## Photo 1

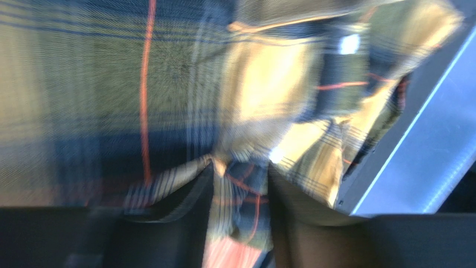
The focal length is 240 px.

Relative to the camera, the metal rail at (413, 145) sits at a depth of 34.9 centimeters.
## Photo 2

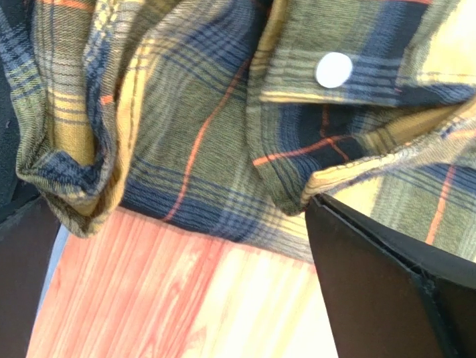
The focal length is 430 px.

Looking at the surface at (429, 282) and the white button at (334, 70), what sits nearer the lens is the surface at (429, 282).
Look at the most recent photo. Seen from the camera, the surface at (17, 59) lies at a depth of 11.7 centimeters.
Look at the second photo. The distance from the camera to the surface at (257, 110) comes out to 15.9 centimeters.
